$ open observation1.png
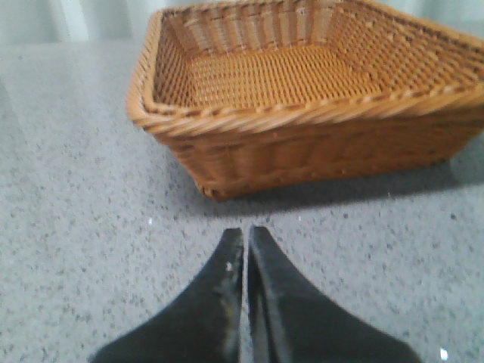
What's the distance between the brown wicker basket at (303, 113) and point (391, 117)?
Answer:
0.045 m.
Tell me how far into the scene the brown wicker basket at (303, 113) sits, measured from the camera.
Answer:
0.174 m.
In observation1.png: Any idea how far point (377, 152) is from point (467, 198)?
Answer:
0.059 m.
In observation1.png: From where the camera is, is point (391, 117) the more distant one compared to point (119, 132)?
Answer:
No.
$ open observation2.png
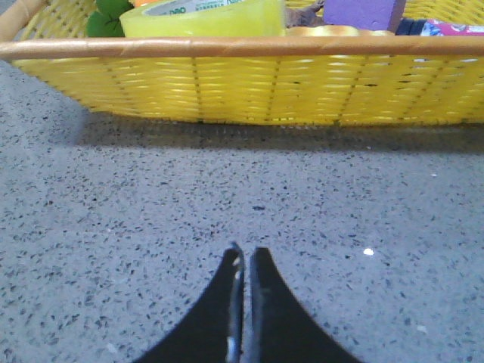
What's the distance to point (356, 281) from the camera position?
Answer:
0.164 m.
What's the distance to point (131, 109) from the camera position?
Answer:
0.238 m.
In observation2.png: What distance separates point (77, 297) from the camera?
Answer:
0.154 m.
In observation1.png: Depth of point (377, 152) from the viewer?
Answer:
0.219 m.
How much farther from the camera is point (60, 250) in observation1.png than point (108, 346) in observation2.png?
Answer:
0.059 m.
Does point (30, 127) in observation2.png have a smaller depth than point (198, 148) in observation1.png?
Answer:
No.
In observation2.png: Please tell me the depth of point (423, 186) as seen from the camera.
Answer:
0.214 m.
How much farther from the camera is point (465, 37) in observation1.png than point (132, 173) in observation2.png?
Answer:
0.053 m.
